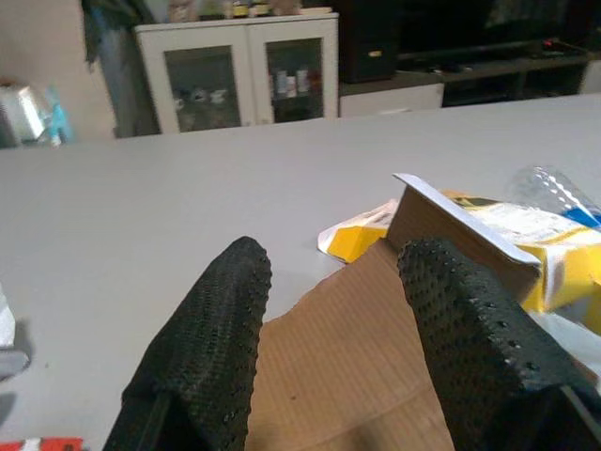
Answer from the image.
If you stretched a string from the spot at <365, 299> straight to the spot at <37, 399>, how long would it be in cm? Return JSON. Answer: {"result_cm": 19.8}
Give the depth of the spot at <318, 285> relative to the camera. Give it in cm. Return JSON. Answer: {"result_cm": 26.3}
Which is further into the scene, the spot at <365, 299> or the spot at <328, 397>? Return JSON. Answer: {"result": "spot at <365, 299>"}
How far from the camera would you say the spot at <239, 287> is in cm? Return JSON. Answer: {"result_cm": 7.7}
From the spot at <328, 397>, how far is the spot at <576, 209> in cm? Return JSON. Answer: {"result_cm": 21.4}
